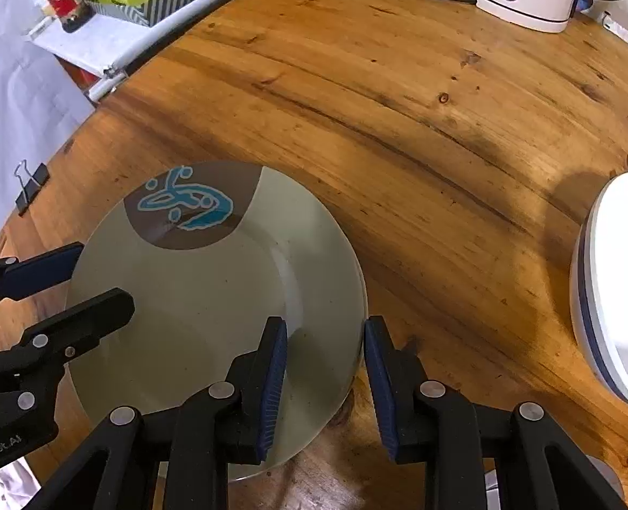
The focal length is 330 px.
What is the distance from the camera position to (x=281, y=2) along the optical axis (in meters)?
0.274

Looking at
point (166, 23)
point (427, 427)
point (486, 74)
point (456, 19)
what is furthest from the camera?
point (166, 23)

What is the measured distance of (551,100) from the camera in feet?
0.621

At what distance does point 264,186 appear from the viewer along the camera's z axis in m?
0.152

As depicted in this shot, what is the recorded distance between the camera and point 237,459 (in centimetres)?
6.6

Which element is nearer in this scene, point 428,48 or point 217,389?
point 217,389

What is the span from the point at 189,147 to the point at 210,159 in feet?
0.076

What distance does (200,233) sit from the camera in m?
0.155

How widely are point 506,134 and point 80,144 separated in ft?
1.145

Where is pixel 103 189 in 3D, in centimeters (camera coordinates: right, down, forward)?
(-16.0, -4.8, 21.1)

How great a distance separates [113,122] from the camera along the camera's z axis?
0.238 metres

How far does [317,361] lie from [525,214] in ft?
0.465

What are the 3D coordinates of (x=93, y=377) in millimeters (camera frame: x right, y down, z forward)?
(-108, 61, 128)

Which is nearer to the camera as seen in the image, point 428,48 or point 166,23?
point 428,48

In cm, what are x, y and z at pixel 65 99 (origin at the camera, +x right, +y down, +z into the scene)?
(-80.3, -48.6, 75.0)

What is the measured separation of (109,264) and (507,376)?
209 mm

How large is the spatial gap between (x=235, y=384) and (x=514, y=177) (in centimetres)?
18.6

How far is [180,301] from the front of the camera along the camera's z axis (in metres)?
0.146

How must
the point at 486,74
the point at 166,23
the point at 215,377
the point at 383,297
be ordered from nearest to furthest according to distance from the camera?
the point at 215,377 < the point at 383,297 < the point at 486,74 < the point at 166,23

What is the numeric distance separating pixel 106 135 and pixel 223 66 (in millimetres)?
118

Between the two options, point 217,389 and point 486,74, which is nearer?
point 217,389

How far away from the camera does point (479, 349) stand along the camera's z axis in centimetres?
14.2

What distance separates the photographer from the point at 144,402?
13.0 cm
